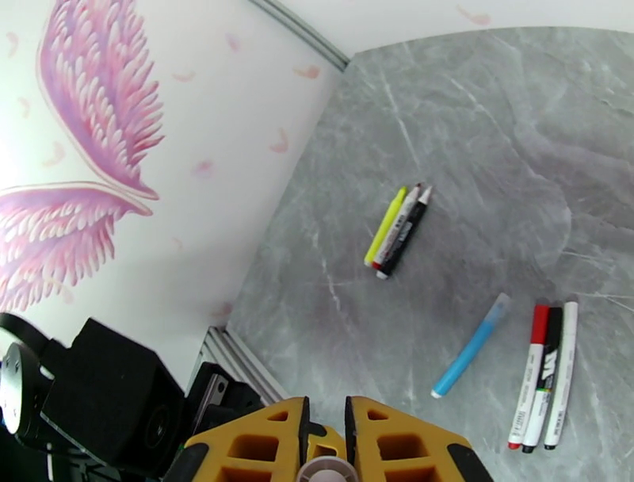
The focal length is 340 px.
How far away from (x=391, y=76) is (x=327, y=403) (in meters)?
0.581

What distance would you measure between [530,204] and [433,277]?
0.489ft

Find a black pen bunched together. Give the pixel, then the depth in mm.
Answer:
(407, 233), 428 mm

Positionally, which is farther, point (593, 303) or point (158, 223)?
point (158, 223)

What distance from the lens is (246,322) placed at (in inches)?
25.33

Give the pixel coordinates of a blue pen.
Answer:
[471, 344]

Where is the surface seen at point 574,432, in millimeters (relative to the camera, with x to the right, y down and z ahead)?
(236, 180, 201)

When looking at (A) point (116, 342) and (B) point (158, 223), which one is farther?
(B) point (158, 223)

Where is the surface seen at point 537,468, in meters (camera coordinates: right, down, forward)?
(0.207, 0.220, 0.211)

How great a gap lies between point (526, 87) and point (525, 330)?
1.063 feet

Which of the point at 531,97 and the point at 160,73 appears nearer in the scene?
the point at 531,97

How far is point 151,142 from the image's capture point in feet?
1.895

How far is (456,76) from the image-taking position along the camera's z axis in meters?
0.463

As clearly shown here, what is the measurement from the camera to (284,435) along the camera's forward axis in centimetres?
6.7

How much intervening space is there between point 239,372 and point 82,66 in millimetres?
696

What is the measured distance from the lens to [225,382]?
0.165 meters

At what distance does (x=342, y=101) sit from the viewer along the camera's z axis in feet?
2.214

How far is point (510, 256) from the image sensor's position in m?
0.325

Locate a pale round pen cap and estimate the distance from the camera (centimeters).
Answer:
[325, 471], 6.2 centimeters

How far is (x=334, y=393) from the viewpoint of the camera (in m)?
0.431
